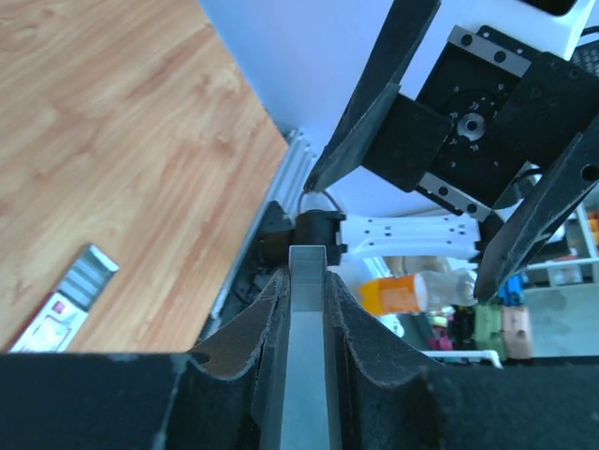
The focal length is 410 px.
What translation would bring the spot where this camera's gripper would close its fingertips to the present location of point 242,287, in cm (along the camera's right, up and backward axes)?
(-8.7, -7.4, -45.8)

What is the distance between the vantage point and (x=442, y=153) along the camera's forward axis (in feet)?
0.804

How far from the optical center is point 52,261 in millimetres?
391

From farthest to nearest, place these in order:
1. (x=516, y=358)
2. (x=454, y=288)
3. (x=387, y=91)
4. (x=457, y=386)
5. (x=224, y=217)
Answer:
(x=516, y=358) > (x=454, y=288) > (x=224, y=217) > (x=387, y=91) > (x=457, y=386)

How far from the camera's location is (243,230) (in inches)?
25.24

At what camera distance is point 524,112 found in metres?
0.209

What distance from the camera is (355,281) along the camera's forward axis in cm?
90.9

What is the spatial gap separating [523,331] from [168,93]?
4.059 meters

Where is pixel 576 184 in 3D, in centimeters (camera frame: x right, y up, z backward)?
(12.7, 1.9, -18.1)

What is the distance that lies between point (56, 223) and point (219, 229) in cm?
23.0

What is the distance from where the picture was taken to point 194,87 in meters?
0.606

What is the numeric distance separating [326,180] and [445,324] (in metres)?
4.022

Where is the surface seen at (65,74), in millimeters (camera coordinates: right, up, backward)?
(-251, 161, -437)

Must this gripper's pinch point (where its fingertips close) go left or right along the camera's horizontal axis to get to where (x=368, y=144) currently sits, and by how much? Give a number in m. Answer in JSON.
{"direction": "right", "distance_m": 0.039}

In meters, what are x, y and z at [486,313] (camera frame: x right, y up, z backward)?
(1.847, -0.874, -3.928)

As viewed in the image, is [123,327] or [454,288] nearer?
[123,327]

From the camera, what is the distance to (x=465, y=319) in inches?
157.55

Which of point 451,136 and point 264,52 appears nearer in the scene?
point 451,136

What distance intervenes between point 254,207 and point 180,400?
0.646 metres

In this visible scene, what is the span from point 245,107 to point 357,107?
0.546 meters

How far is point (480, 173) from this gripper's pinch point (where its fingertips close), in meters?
0.147

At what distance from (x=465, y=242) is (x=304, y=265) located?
0.481m

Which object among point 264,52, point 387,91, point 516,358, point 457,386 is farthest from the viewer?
point 516,358

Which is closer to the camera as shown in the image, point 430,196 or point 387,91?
point 387,91

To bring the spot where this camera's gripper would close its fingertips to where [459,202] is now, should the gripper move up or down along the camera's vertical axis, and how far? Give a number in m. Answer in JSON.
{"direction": "up", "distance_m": 0.033}

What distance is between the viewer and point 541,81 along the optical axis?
0.202 metres

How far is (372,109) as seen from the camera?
0.204 meters
